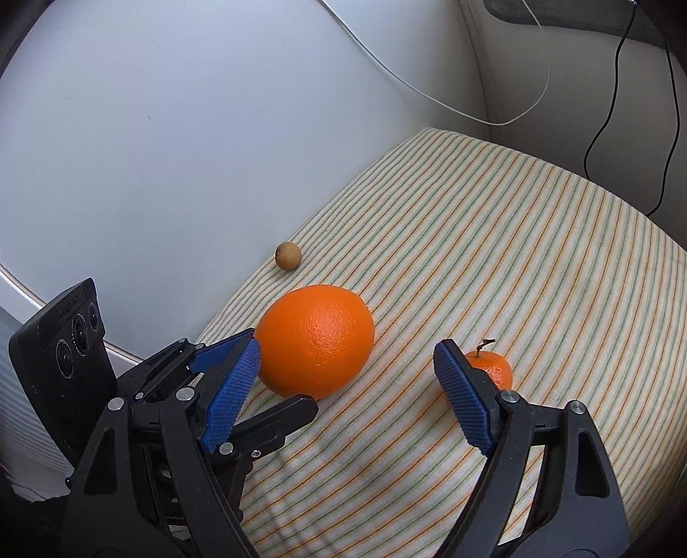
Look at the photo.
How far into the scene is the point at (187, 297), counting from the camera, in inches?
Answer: 9.3 inches.
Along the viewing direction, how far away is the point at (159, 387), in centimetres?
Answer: 12.6 centimetres.
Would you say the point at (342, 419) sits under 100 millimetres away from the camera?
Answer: No.
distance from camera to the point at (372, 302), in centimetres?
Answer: 18.5 centimetres.
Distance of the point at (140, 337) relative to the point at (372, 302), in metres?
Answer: 0.250 metres.
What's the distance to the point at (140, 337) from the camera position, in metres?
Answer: 0.217 metres.
